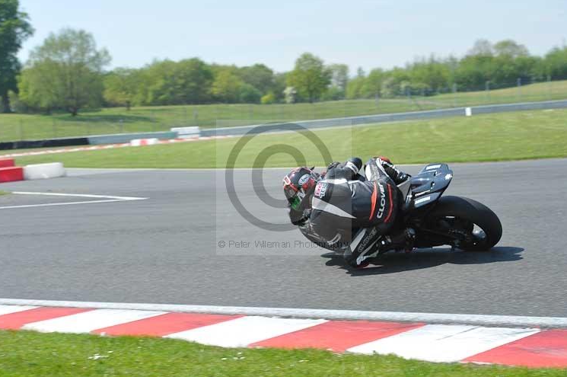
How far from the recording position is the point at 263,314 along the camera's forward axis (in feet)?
16.6

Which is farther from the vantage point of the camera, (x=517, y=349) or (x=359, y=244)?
(x=359, y=244)

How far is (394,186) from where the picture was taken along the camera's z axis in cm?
601

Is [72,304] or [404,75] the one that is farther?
[404,75]

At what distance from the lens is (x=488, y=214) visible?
6128mm

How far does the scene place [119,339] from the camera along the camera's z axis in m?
4.49

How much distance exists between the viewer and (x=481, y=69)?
5850 cm

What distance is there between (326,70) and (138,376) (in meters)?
62.0

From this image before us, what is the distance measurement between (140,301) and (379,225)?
87.3 inches

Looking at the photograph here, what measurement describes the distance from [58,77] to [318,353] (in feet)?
191

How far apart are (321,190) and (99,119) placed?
51399 millimetres

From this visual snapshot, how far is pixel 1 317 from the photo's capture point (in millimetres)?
5437

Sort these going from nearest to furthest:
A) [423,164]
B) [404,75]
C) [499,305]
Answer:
[499,305]
[423,164]
[404,75]

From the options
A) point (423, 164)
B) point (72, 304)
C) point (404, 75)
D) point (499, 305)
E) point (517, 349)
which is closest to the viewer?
point (517, 349)

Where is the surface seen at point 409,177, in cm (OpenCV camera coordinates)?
(122, -11, 640)

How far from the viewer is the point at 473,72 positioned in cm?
5875

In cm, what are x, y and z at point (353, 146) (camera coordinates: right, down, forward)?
(245, -147, 2326)

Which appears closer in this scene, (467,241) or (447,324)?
(447,324)

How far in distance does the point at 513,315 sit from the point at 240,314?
6.51 ft

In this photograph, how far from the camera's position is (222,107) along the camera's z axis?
54.6 meters

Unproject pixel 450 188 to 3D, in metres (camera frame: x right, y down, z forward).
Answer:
(2.90, 0.00, 11.48)

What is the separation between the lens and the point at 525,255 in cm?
624

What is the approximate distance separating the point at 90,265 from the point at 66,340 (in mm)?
2746
